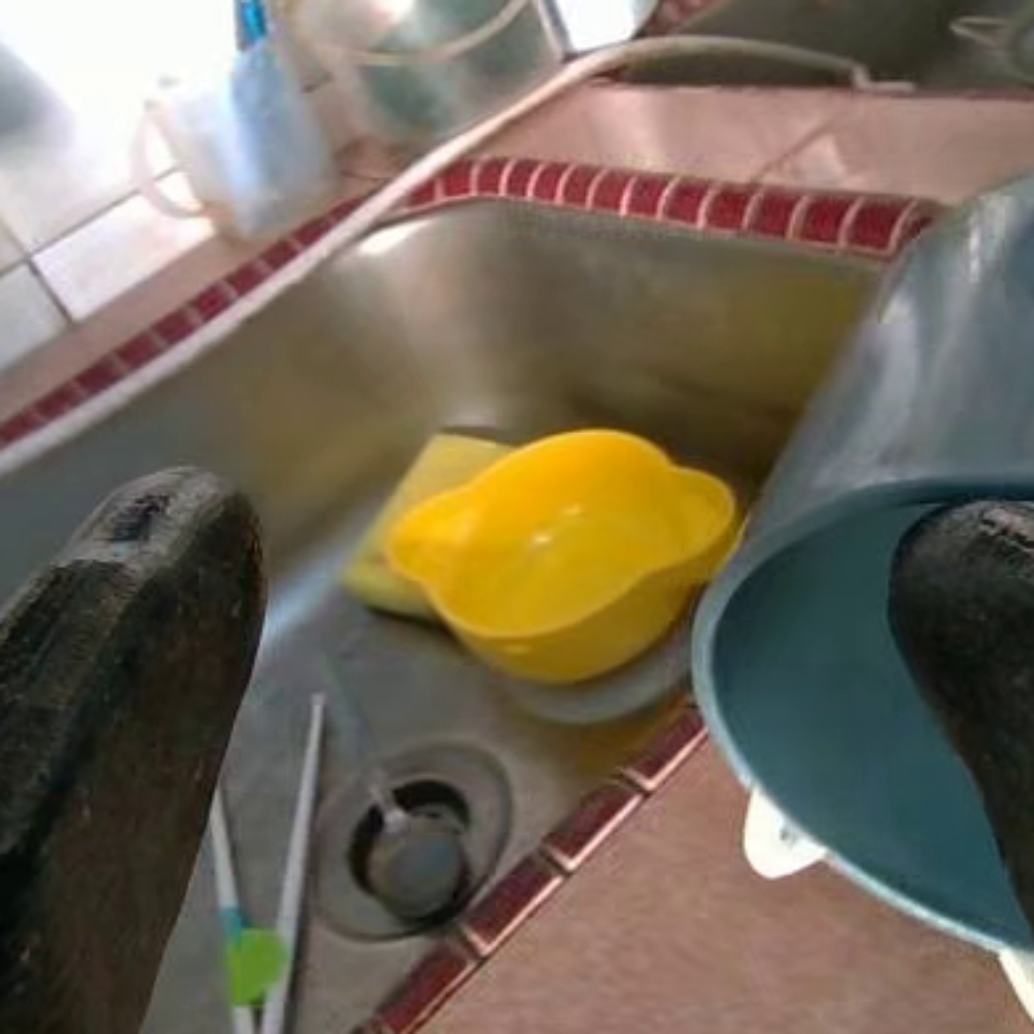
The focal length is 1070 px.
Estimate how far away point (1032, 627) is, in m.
0.080
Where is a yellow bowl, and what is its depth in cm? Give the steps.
Location: (560, 547)
Endpoints: (464, 642), (661, 453)
Span in pixels = √((661 - 464)² + (642 - 453)²) = 273 px
True span ≈ 10.6 cm
Depth = focal length × true span / span in pixels = 1070 × 10.6 / 273 = 41.5 cm
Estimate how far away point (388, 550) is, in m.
0.443
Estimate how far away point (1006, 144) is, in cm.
32.0
